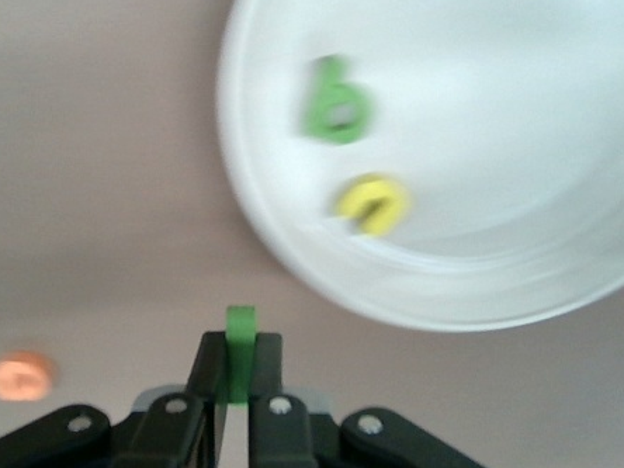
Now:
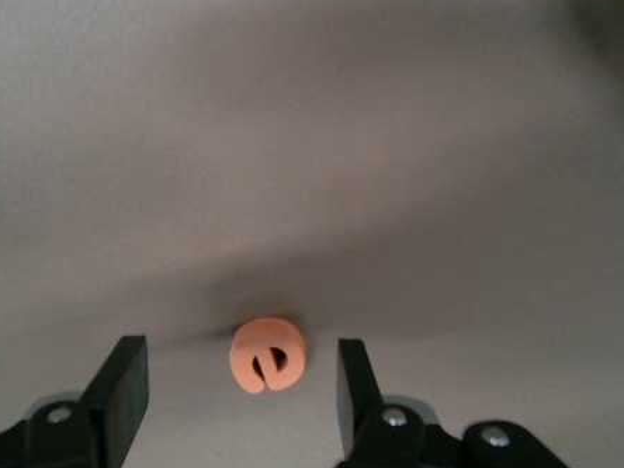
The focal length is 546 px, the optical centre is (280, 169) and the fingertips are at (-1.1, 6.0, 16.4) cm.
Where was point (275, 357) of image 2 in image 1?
[18, 381]
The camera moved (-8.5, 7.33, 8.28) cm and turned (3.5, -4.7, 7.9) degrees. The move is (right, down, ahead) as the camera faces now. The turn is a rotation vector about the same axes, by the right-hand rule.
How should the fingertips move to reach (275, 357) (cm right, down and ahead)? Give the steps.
Match in image 1: (18, 381)
Lens distortion: small
With the camera's turn undone = (18, 381) rotated by (-3.5, 4.7, -7.9) degrees = (98, 444)
Parallax in x = 98 - 275 = -177 px
Pixels from centre = 98 - 280 = -182 px
Depth = (focal length · move right - pixels from centre · move ahead) / parallax = (546 · (-8.5) - (-182) · 8.28) / (-177) = (-4641 - (-1506.96)) / (-177) = -3134.04 / (-177) = 17.7 cm
Right of the camera = (x - centre x) · depth / focal length = (275 - 280) · 17.7 / 546 = -0.2 cm
Down from the camera = (y - centre y) · depth / focal length = (357 - 169) · 17.7 / 546 = 6.1 cm
Offset = (right, down, depth) - fingertips = (-0.2, 6.1, 17.7) - (-1.1, 6.0, 16.4) = (0.9, 0.1, 1.3) cm
If I closed now, would that point be between the fingertips? maybe
